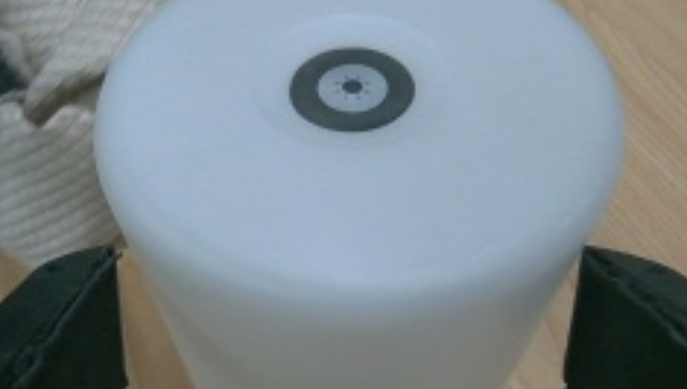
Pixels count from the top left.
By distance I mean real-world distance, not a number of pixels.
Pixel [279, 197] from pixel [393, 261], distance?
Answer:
Roughly 0.6 inches in a straight line.
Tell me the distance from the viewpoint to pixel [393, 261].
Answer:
I'd estimate 2.7 inches.
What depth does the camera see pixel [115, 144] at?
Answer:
I'd estimate 3.0 inches.
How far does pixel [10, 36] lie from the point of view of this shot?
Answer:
Pixel [10, 36] sits about 5.3 inches away.
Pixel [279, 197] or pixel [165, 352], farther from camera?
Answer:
Pixel [165, 352] is further.
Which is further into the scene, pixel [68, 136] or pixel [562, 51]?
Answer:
My answer is pixel [68, 136].
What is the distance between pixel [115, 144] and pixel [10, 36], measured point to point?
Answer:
Looks like 3.1 inches.
